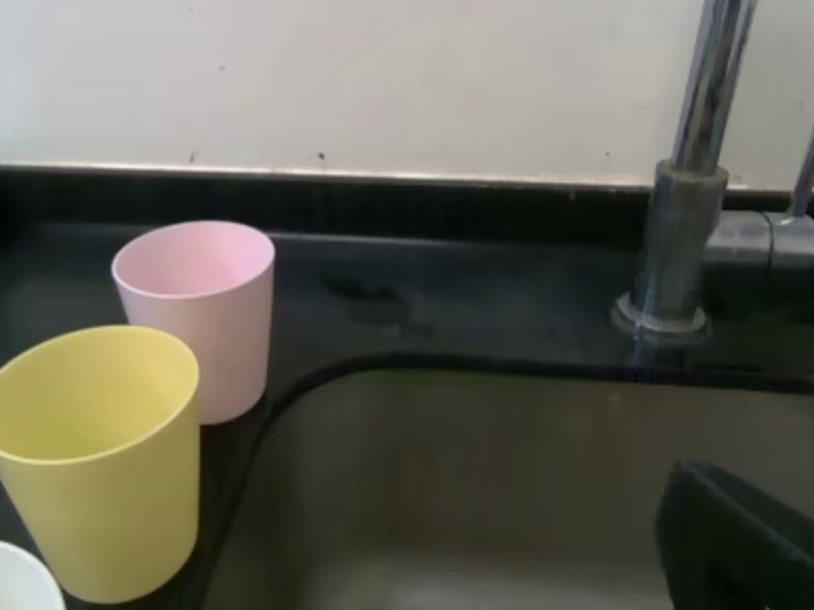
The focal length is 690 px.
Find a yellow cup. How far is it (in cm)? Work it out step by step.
Location: (87, 409)
Endpoints: (57, 336), (173, 570)
Span in the image = √((173 - 57)² + (570 - 336)²) = 261 px
Physical span ≈ 9.8 cm
Depth = focal length · physical span / span in the image = 690 · 9.8 / 261 = 25.9 cm
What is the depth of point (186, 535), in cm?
25.4
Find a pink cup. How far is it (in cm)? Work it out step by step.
Location: (194, 266)
Endpoints: (181, 224), (243, 411)
Span in the image = √((243 - 181)² + (411 - 224)²) = 197 px
Physical span ≈ 9.9 cm
Depth = focal length · physical span / span in the image = 690 · 9.9 / 197 = 34.7 cm
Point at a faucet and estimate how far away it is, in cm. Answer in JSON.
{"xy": [699, 234], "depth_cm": 37.0}
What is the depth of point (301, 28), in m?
0.471
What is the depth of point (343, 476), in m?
0.356
